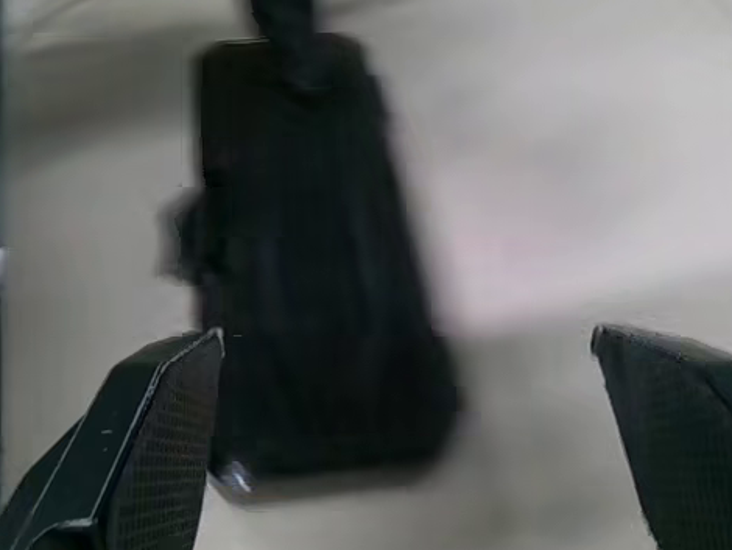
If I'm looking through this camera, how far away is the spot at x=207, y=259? ~23.5 centimeters
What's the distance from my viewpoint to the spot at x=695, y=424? ~7.6 centimeters
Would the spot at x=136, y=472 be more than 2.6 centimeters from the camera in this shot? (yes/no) yes
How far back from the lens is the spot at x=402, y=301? ~22.7 centimeters
